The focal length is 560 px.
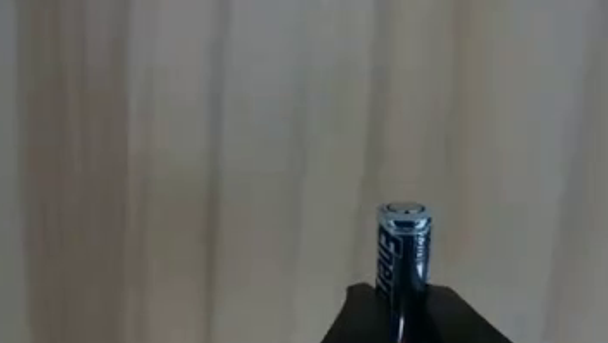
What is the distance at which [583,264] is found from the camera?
15.6 centimetres

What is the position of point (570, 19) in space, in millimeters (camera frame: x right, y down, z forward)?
(73, -41, 151)

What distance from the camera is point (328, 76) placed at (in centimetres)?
15.2

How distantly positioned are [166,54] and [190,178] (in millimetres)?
33

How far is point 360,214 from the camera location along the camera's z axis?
15.5 centimetres

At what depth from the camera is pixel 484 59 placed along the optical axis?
152 millimetres

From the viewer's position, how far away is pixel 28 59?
0.152 metres

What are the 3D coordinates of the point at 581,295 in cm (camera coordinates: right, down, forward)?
(8.2, 3.6, 15.7)

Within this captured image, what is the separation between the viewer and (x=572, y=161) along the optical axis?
15.4 centimetres

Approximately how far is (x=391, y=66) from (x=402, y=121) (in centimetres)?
1.5

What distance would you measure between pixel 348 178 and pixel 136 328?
7.3 centimetres

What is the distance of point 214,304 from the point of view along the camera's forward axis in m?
0.157

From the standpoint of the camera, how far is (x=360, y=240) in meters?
0.156

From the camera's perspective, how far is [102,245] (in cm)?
15.5

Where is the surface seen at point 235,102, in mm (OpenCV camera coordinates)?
(-18, -18, 153)

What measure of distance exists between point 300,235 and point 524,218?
6.4 cm

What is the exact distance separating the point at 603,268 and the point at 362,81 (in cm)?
8.9

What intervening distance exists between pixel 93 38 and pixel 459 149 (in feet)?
0.333
